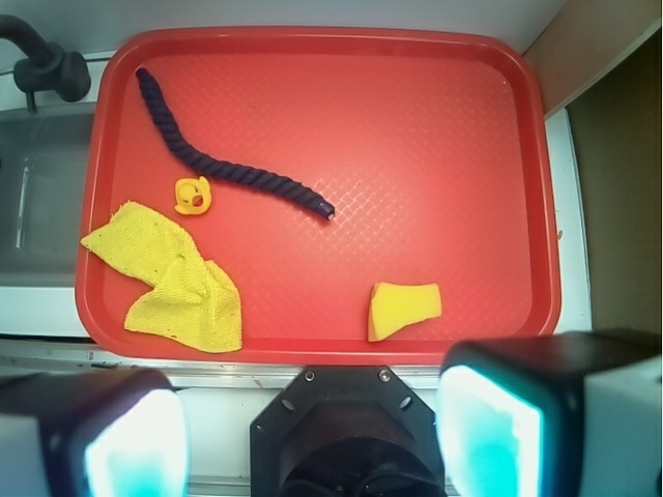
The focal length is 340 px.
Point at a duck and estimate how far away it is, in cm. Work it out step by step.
Position in the image: (192, 196)
Edge pixels: (175, 196), (211, 196)
Size in the image = 211 - 175 = 36 px
Real size ~ 3.0 cm
Distance from the camera = focal length * real size / size in the image = 340 * 3.0 / 36 = 28.3 cm
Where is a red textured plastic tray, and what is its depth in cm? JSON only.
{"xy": [413, 124], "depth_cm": 30.7}
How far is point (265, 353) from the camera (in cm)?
27.3
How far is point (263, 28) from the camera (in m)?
0.31
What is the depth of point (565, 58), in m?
0.27
